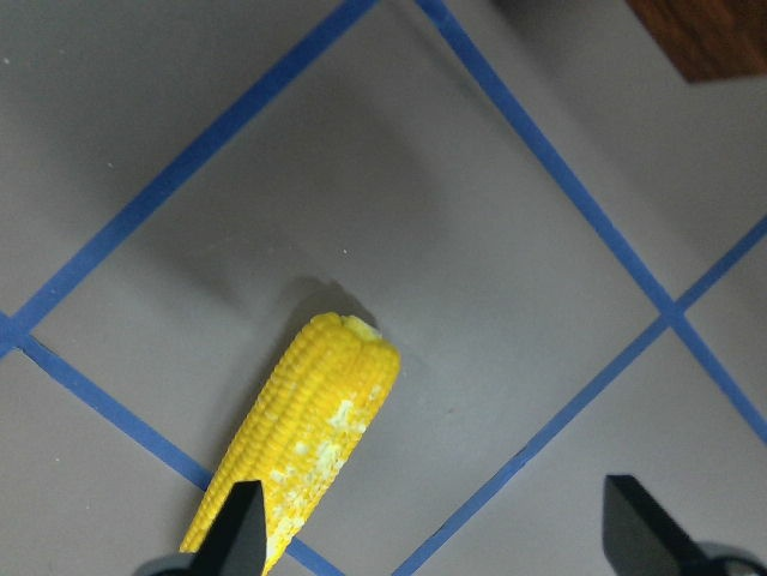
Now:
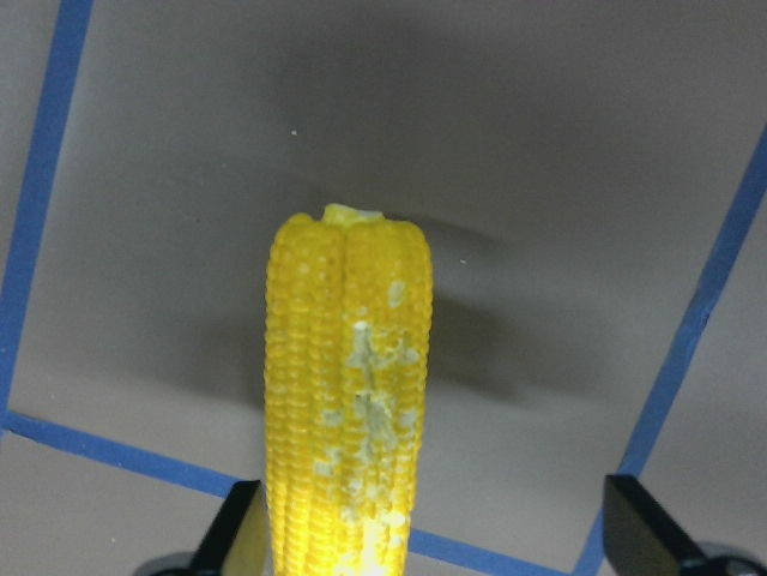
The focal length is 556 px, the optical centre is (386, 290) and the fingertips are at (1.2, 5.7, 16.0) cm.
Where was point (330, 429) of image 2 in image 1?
[295, 455]
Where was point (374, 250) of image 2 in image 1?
[375, 362]
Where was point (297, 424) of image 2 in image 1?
[274, 443]
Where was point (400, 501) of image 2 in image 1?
[307, 512]
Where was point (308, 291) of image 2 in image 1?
[326, 369]
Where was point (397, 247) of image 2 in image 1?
[387, 365]
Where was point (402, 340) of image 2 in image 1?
[363, 418]
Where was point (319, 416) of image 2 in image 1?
[292, 445]
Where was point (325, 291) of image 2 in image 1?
[337, 374]
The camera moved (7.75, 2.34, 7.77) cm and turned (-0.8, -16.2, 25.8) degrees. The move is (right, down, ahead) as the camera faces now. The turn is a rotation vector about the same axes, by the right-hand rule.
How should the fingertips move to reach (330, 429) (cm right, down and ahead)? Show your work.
Match in image 1: (295, 455)
Lens distortion: small
Without the rotation = (295, 455) rotated by (0.8, 16.2, -25.8) degrees = (528, 437)
Shift in x = 528 − 330 = 198 px
Pixels from centre = 528 − 386 = 142 px
Depth = (focal length × move right − pixels from centre × move ahead) ÷ shift = (556 × 7.75 − 142 × 7.77) ÷ 198 = (4309 − 1103.34) ÷ 198 = 3205.66 ÷ 198 = 16.2 cm
Right of the camera = (x − centre x) × depth ÷ focal length = (330 − 386) × 16.2 ÷ 556 = -1.6 cm
Down from the camera = (y − centre y) × depth ÷ focal length = (429 − 290) × 16.2 ÷ 556 = 4.0 cm
Offset = (right, down, depth) − fingertips = (-1.6, 4.0, 16.2) − (1.2, 5.7, 16.0) = (-2.8, -1.7, 0.2) cm
Would closing now pinch that exact spot? maybe
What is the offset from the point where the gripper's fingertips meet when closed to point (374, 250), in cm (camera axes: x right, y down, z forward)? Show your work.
Match in image 1: (375, 362)
Lens distortion: small
Without the rotation = (375, 362) rotated by (0.8, 16.2, -25.8) degrees = (563, 319)
Shift in x = 563 − 374 = 189 px
Pixels from centre = 563 − 386 = 177 px
Depth = (focal length × move right − pixels from centre × move ahead) ÷ shift = (556 × 7.75 − 177 × 7.77) ÷ 189 = (4309 − 1375.29) ÷ 189 = 2933.71 ÷ 189 = 15.5 cm
Right of the camera = (x − centre x) × depth ÷ focal length = (374 − 386) × 15.5 ÷ 556 = -0.3 cm
Down from the camera = (y − centre y) × depth ÷ focal length = (250 − 290) × 15.5 ÷ 556 = -1.1 cm
Offset = (right, down, depth) − fingertips = (-0.3, -1.1, 15.5) − (1.2, 5.7, 16.0) = (-1.5, -6.8, -0.5) cm
Would closing now pinch that exact spot? no
